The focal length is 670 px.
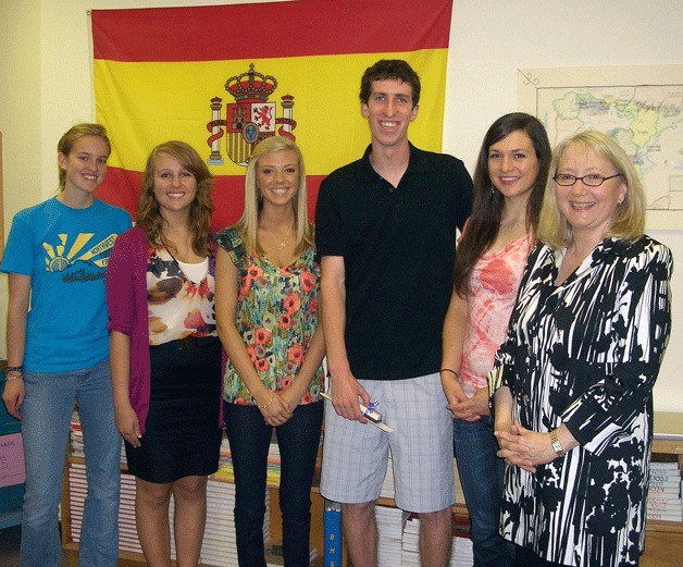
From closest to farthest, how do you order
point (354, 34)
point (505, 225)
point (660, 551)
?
point (505, 225)
point (660, 551)
point (354, 34)

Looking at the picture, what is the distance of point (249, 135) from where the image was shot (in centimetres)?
310

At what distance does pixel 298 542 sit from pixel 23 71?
2.76m

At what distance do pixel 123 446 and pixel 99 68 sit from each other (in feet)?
5.88

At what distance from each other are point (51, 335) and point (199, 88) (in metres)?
1.39

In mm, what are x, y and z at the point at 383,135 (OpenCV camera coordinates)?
(130, -459, 2094)

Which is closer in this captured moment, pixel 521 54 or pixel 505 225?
pixel 505 225

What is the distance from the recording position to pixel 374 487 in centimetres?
218

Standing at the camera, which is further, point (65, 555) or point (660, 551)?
point (65, 555)

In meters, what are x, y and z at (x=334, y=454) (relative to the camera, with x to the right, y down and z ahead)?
(-0.02, 0.55, 2.17)

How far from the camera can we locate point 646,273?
1.39 meters

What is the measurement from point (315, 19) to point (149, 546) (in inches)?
88.0

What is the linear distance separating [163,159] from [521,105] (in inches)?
58.1

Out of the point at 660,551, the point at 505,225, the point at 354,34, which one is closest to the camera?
the point at 505,225

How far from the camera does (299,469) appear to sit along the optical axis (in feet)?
7.22

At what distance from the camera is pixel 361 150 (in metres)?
2.94

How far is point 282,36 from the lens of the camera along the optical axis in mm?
3018

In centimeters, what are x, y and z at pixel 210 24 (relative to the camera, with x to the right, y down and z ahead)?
(-60, -119, 311)

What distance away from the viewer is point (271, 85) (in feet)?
9.98

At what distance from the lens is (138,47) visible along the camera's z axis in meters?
3.21

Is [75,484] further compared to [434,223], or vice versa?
[75,484]

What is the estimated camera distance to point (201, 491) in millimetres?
2363

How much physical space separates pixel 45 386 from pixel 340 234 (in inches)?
45.9
